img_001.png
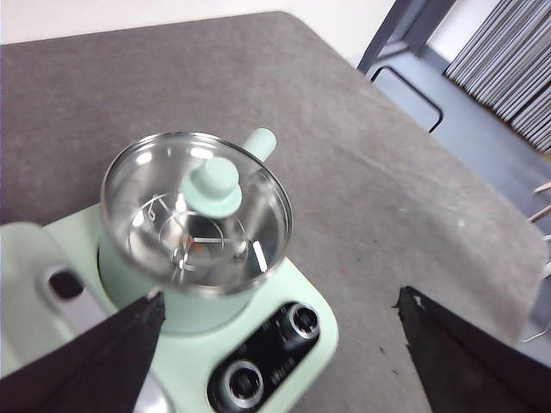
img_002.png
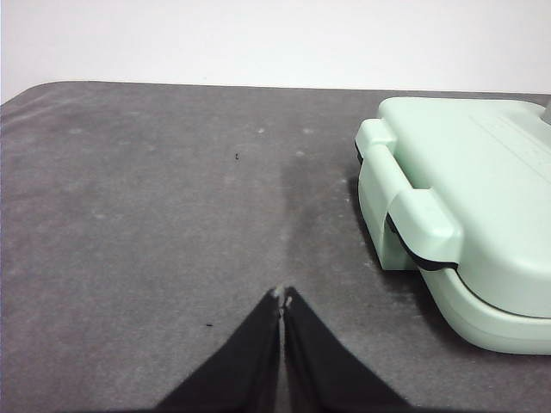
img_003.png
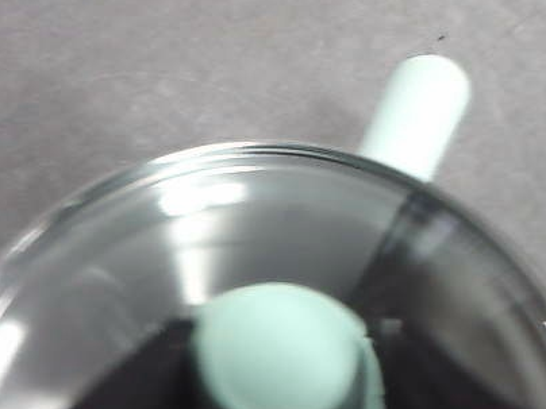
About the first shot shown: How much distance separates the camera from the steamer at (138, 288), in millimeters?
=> 290 millimeters
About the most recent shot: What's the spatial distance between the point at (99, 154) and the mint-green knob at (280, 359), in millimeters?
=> 282 millimeters
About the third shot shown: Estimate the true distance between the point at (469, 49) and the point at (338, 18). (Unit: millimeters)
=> 93 millimeters
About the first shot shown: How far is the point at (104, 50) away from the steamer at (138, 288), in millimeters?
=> 467 millimeters
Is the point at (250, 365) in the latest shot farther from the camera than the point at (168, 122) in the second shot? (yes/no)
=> no
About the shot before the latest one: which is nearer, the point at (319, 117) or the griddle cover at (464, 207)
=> the griddle cover at (464, 207)
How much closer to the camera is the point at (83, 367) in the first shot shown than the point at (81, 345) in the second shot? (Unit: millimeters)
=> 155 millimeters
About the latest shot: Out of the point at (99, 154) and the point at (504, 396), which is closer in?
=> the point at (504, 396)
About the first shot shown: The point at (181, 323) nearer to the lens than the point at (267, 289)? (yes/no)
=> yes
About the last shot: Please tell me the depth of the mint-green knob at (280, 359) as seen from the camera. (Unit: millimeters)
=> 104 millimeters
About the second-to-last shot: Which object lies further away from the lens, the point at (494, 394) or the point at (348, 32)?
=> the point at (348, 32)
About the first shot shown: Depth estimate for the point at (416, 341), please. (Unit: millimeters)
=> 108 millimeters
